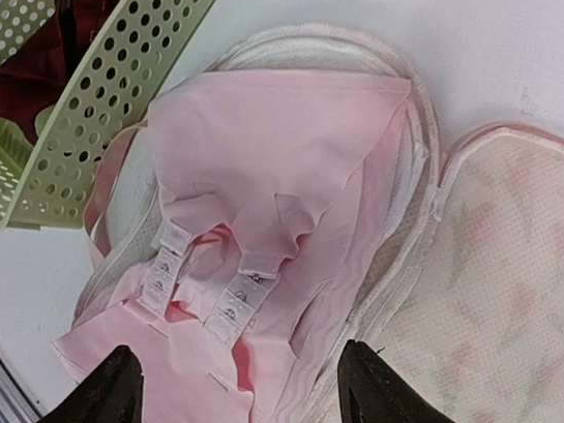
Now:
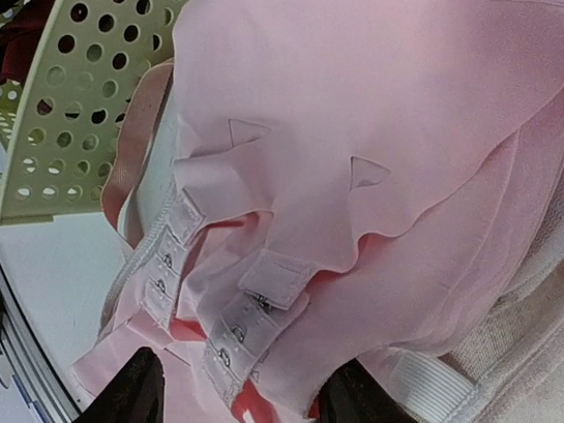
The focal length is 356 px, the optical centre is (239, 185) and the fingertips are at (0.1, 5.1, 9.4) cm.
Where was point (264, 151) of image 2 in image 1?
[222, 196]
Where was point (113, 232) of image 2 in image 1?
[86, 244]
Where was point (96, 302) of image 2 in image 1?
[62, 306]
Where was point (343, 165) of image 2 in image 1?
[271, 199]
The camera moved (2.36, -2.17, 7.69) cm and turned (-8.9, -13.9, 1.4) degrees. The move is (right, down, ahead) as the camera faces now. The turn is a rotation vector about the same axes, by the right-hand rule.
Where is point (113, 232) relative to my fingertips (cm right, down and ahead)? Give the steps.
In image 1: (86, 244)
Lens distortion: too large to triangulate
Depth ≈ 21.8 cm
Right of the camera ≈ -8.1 cm
Down from the camera ≈ 3.0 cm
Offset = (right, down, depth) − fingertips = (-8.1, 3.0, 21.8) − (0.1, 5.1, 9.4) = (-8.2, -2.1, 12.4) cm
Between the fingers? no
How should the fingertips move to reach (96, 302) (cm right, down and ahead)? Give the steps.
In image 1: (62, 306)
Lens distortion: too large to triangulate
Depth ≈ 22.9 cm
Right of the camera ≈ -10.1 cm
Down from the camera ≈ 8.3 cm
Offset = (right, down, depth) − fingertips = (-10.1, 8.3, 22.9) − (0.1, 5.1, 9.4) = (-10.2, 3.2, 13.5) cm
Between the fingers? no
